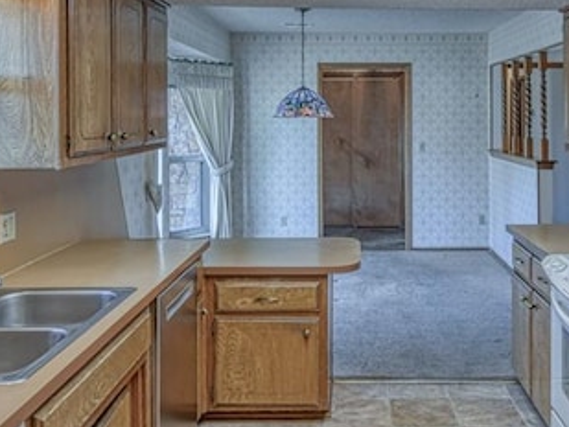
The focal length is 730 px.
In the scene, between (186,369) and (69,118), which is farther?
(186,369)

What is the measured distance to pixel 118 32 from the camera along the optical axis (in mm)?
3263

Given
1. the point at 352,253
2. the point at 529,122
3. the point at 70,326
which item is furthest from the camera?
the point at 529,122

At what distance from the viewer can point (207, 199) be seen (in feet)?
23.6

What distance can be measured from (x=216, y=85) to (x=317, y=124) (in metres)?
1.43

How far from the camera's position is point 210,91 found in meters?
7.02

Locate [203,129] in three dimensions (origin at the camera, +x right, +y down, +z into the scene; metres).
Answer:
(-0.75, -0.79, 6.88)

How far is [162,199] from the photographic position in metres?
5.35

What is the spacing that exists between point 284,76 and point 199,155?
171 centimetres

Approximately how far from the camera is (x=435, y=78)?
8.05 metres

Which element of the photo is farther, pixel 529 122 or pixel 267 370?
pixel 529 122

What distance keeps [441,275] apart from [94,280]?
15.7ft

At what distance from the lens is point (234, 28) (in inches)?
301

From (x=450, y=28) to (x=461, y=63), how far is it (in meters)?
0.66

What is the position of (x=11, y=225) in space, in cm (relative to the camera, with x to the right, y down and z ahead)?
(-106, 4, 294)

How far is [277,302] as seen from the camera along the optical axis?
350 centimetres

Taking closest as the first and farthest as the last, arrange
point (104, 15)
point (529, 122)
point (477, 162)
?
point (104, 15) < point (529, 122) < point (477, 162)

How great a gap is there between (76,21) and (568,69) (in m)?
2.66

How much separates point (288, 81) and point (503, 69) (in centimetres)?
238

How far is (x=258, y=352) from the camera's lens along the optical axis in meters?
3.57

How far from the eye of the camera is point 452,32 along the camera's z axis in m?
7.74

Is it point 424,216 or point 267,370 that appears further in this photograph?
point 424,216

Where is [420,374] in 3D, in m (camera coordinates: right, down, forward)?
(0.81, 0.95, 4.33)
